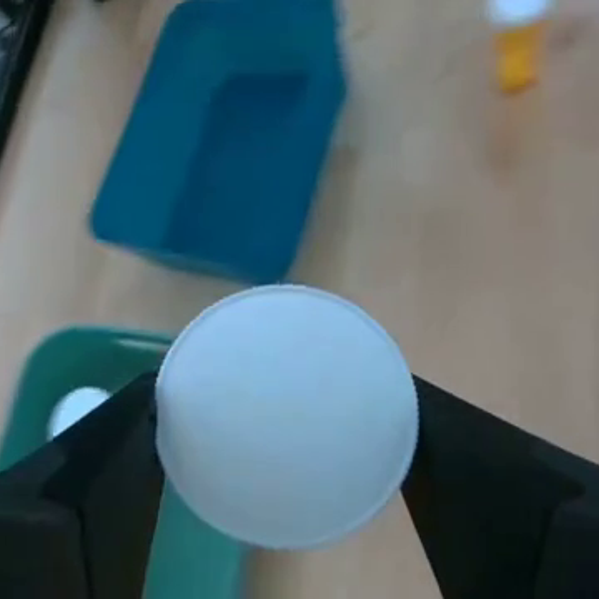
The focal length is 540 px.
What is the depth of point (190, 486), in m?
0.090
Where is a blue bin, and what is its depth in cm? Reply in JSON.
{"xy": [205, 197], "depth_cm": 39.7}
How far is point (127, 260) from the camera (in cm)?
41.0
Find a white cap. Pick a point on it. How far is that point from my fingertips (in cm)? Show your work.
Where the fingertips would meet: pixel (280, 398), depth: about 11.0 cm
White cap: pixel (287, 405), depth: about 9.1 cm
Ahead = object depth - fingertip depth = 9.1 - 11.0 = -1.9 cm
Right of the fingertips: about -0.1 cm
Down from the fingertips: about -0.2 cm
Total distance = sqrt(ahead^2 + right^2 + down^2) = sqrt((-1.9)^2 + (-0.1)^2 + (-0.2)^2) = 1.9 cm
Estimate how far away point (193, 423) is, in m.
0.092
